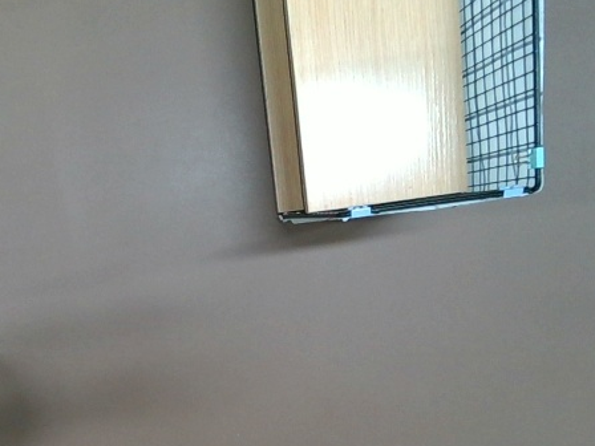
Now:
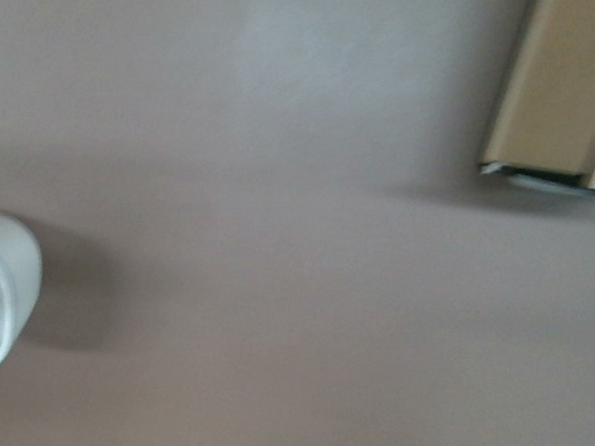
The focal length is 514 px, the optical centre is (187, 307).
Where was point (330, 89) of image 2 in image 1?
[137, 196]
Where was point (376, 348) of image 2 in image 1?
[259, 388]
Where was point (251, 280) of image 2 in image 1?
[131, 358]
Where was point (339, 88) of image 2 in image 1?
[144, 193]
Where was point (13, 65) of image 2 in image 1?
out of view
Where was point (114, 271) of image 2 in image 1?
[19, 380]
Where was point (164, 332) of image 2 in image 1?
[74, 421]
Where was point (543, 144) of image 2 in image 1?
[292, 189]
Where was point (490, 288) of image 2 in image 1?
[334, 310]
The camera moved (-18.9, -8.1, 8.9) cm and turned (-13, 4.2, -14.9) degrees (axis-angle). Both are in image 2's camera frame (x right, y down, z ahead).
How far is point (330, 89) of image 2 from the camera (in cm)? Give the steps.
Match in image 1: (137, 196)
Lens distortion: small
With the camera's turn undone = (137, 196) rotated by (13, -4.2, 14.9) degrees = (142, 50)
Disparity in x = 142 - 330 = -188 px
Pixels from centre = 142 - 187 = -45 px
Depth = (focal length * move right - pixels from centre * move ahead) / disparity = (514 * (-18.9) - (-45) * 8.9) / (-188) = (-9714.6 - (-400.5)) / (-188) = -9314.1 / (-188) = 49.5 cm
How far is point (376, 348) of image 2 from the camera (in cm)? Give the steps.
Match in image 1: (259, 388)
Lens distortion: small
With the camera's turn undone = (259, 388) rotated by (13, -4.2, 14.9) degrees = (213, 282)
Disparity in x = 213 - 376 = -163 px
Pixels from centre = 213 - 187 = 26 px
Depth = (focal length * move right - pixels from centre * move ahead) / disparity = (514 * (-18.9) - 26 * 8.9) / (-163) = (-9714.6 - 231.4) / (-163) = -9946 / (-163) = 61.0 cm
